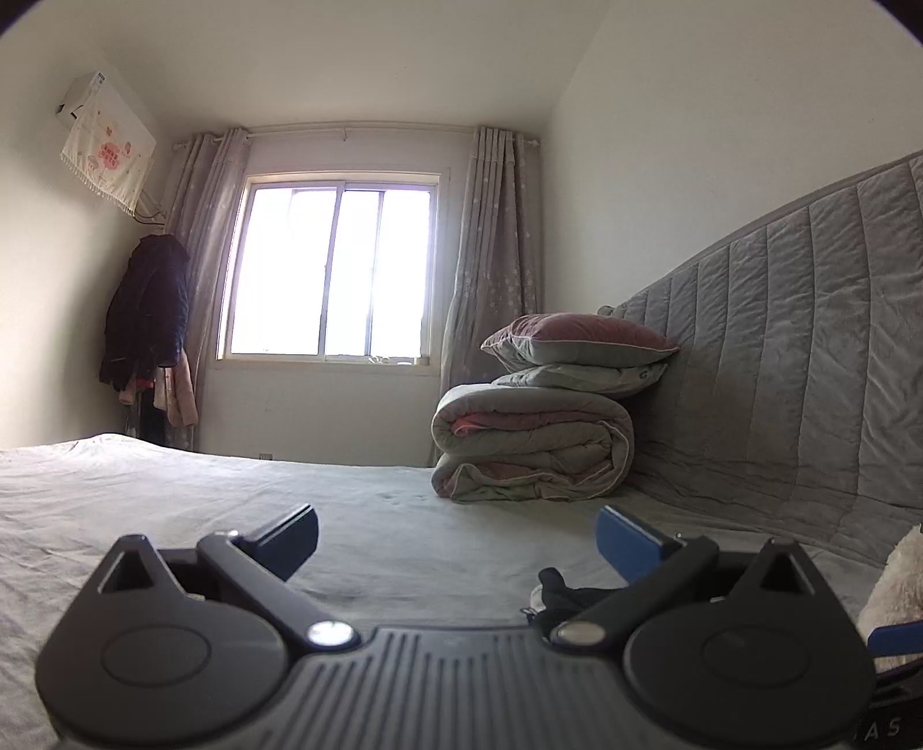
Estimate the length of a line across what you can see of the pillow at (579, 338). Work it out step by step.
Real span ≈ 12.7 cm
Edges: (578, 313), (580, 364)
Span in the image = √((580 - 578)² + (364 - 313)²) = 51 px
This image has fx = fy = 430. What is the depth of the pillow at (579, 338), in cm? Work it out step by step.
Distance = focal length · real span / span in the image = 430 · 12.7 / 51 = 107.1 cm
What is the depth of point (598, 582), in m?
0.470
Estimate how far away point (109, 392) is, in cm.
206.7
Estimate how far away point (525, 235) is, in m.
2.599
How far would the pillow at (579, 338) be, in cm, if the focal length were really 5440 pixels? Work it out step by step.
Distance = focal length · real span / span in the image = 5440 · 12.7 / 51 = 1354.7 cm
